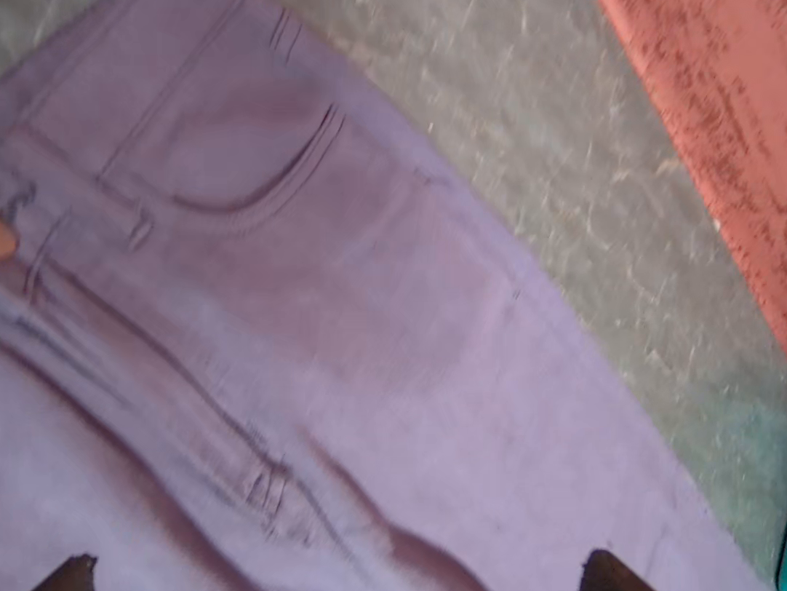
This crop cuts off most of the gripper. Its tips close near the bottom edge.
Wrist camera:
### How far do the fingertips need to slide left or right to match up with the trousers at 268,385?
(A) right 3.3 centimeters (B) left 3.3 centimeters
(B)

### How far ahead of the fingertips is the trousers at 268,385, measured along the gripper's pointing direction?
(A) 12.6 centimeters (B) 23.7 centimeters
(A)

